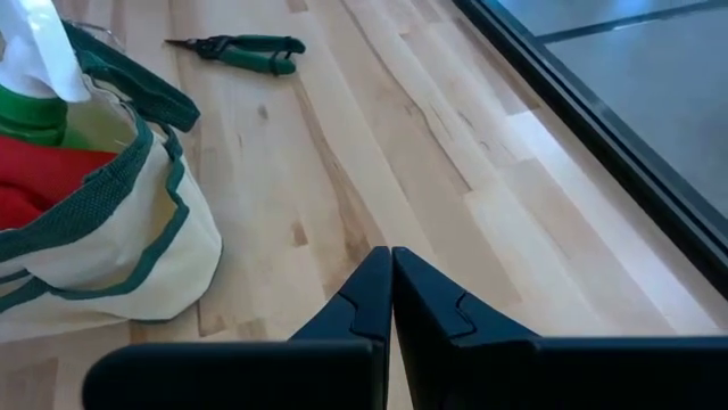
Can you tell how far the spot at <345, 270> is from the camera? Roughly 27.2 cm.
Find the depth of the spot at <391, 167>. Roughly 32.6 cm.
Say the depth of the spot at <348, 301>. Roughly 7.1 cm.
What's the z-distance of the spot at <73, 361> from the camera? Roughly 23.3 cm.
